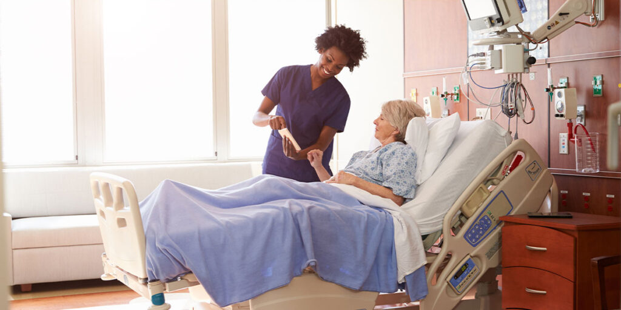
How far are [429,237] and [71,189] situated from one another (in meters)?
2.88

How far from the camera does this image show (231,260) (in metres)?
1.97

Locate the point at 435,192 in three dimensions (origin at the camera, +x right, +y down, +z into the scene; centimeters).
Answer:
(53, 16, 244)

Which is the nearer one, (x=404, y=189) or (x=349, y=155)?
(x=404, y=189)

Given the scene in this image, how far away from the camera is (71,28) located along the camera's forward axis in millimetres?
4500

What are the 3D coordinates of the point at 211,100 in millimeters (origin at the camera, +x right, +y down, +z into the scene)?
(-868, -475, 5027)

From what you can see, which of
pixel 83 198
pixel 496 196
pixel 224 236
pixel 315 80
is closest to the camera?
pixel 224 236

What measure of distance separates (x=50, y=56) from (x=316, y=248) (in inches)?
129

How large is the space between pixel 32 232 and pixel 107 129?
1.29 m

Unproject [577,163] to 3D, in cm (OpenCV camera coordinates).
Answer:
(128, 4, 275)

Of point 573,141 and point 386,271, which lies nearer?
point 386,271

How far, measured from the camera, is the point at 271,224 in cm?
205

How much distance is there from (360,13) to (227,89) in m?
1.32

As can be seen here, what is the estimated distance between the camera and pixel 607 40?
8.77ft

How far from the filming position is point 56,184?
417 centimetres

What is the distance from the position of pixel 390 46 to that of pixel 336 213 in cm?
237

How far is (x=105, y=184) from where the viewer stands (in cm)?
231

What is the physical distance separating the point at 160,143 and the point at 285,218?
3068mm

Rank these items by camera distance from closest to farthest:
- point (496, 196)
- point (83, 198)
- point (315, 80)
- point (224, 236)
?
1. point (224, 236)
2. point (496, 196)
3. point (315, 80)
4. point (83, 198)

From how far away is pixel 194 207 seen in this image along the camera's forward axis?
79.8 inches

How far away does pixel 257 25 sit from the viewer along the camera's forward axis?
5.17 meters

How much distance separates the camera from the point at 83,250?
3670 millimetres

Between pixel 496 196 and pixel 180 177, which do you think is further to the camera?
pixel 180 177
